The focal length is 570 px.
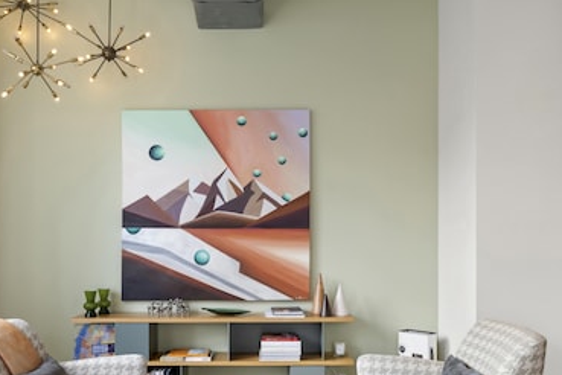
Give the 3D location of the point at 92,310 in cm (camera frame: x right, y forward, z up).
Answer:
(-142, 411, -92)

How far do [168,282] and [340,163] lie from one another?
1.65 m

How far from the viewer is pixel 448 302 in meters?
4.31

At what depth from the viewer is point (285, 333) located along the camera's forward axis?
14.4 ft

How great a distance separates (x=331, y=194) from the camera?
14.9 ft

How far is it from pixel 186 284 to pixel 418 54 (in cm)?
259

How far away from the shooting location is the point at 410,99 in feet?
15.3

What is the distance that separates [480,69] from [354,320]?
6.54 ft

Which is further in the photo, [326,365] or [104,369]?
[326,365]

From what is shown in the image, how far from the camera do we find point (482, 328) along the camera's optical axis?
333 cm

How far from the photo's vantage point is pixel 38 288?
4302 millimetres

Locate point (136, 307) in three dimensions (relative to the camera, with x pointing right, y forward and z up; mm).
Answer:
(-1144, 4335, -944)

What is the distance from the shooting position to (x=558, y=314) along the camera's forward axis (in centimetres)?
381

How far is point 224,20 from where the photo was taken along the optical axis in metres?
4.43

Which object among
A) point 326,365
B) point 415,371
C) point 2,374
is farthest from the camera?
point 326,365

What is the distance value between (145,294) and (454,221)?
2399 millimetres

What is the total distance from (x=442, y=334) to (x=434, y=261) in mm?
576

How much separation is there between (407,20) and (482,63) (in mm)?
962

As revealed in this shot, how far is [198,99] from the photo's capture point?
14.9 feet

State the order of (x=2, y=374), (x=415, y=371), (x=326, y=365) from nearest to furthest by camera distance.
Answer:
(x=2, y=374)
(x=415, y=371)
(x=326, y=365)

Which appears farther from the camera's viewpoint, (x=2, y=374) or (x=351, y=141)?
(x=351, y=141)

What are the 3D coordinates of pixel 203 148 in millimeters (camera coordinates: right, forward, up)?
(-613, 4452, 298)

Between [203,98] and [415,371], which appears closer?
[415,371]
